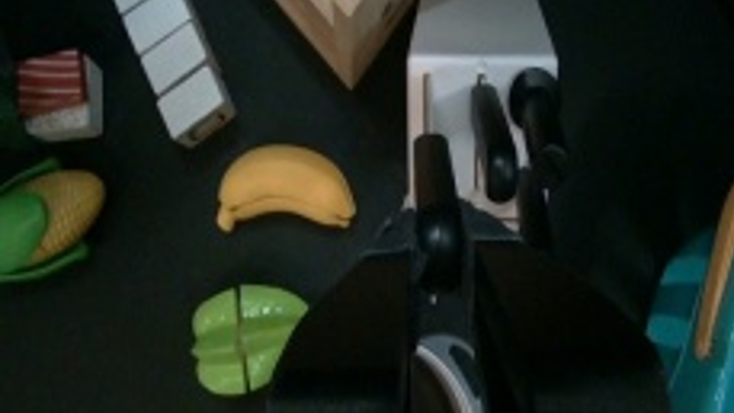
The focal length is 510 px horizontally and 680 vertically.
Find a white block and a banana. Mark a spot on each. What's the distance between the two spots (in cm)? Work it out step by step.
White block: pixel (197, 107), depth ~ 31.7 cm
Banana: pixel (267, 180), depth ~ 32.6 cm
Difference across the image ~ 5.5 cm
Depth difference = 32.6 - 31.7 = 0.9 cm
Total distance = sqrt(difference across the image**2 + depth difference**2) = sqrt(5.5**2 + 0.9**2) = 5.6 cm
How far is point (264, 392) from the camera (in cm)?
34.2
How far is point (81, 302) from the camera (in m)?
0.332
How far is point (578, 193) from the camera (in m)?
0.378
